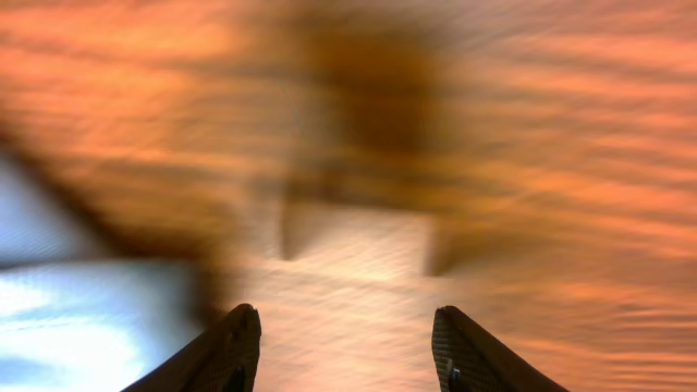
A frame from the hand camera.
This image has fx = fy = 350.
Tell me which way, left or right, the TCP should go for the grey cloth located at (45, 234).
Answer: Left
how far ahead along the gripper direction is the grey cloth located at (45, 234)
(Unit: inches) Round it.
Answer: 1 inch
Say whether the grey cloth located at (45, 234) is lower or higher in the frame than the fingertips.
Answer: Higher
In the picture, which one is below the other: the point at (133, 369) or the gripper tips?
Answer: The point at (133, 369)
